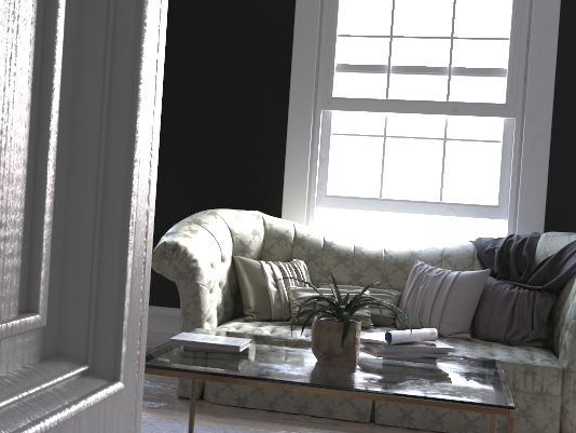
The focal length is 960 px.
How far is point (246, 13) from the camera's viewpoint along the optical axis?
7296 mm

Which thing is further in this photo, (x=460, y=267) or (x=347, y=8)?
(x=347, y=8)

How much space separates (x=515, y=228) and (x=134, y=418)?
20.3ft

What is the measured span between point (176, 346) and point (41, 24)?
11.3 ft

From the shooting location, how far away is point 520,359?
542cm

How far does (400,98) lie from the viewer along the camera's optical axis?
7.03 meters

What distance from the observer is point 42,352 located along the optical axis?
830 millimetres

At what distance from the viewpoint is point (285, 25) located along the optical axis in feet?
23.8

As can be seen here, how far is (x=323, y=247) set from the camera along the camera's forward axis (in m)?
6.55

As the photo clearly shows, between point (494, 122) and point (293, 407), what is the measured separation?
106 inches

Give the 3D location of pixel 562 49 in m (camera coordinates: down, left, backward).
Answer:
(-1.17, -1.92, -6.93)

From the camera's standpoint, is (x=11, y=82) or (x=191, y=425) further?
(x=191, y=425)

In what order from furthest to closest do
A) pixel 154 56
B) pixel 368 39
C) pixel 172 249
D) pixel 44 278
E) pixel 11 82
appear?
pixel 368 39 → pixel 172 249 → pixel 154 56 → pixel 44 278 → pixel 11 82

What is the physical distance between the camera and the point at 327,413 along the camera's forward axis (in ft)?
18.1

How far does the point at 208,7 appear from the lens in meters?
7.34

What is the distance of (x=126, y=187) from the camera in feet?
2.95

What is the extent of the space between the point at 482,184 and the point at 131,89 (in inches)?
247

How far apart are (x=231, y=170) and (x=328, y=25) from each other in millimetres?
1299

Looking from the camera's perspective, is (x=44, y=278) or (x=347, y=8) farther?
(x=347, y=8)

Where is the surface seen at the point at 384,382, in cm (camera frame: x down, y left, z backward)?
(63, -36, -367)

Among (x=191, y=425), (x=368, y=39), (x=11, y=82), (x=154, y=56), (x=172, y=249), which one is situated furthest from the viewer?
(x=368, y=39)

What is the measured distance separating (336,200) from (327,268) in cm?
81

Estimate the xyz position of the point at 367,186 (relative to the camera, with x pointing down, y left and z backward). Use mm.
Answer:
(-223, -579, -7129)
